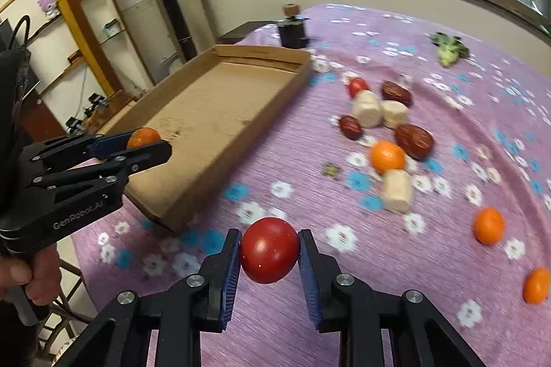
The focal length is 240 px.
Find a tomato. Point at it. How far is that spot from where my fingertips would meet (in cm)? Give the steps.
Where the fingertips would meet: pixel (269, 240), depth ≈ 12.9 cm
Tomato: pixel (271, 244), depth ≈ 10.5 cm
Forward = object depth − fingertip depth = 10.5 − 12.9 = -2.4 cm
Right of the fingertips ≈ 0.1 cm
Down from the fingertips ≈ -0.5 cm
Straight-line distance = √(forward² + right² + down²) = √((-2.4)² + 0.1² + (-0.5)²) = 2.5 cm
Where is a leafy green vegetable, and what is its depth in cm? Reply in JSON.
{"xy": [452, 49], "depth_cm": 30.4}
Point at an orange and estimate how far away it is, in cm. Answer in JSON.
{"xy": [388, 156], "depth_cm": 18.5}
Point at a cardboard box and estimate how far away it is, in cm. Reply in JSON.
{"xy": [215, 106], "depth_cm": 32.3}
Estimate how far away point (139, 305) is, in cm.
6.4
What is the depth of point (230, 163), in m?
0.240
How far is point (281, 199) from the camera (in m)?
0.214
